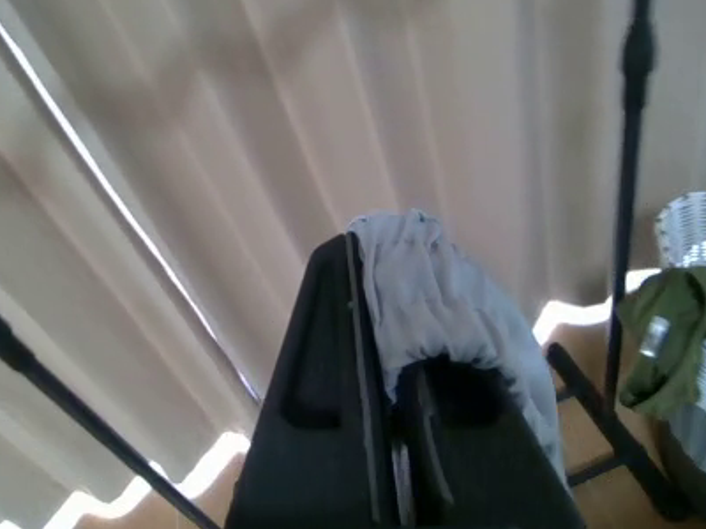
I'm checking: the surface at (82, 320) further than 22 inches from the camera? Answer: Yep.
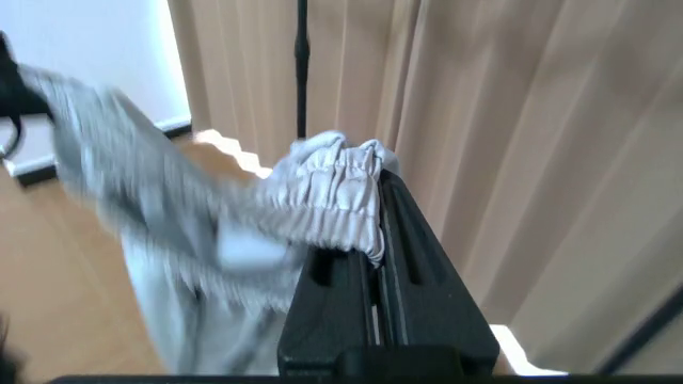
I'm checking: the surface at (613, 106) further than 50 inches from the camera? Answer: Nope.
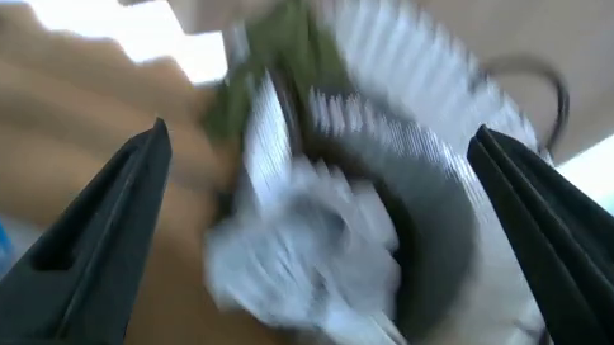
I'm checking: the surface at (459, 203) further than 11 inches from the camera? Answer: Yep.
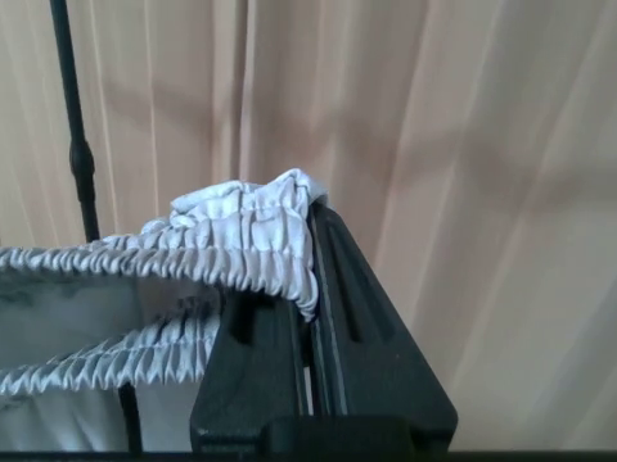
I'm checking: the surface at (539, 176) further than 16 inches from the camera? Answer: Yep.
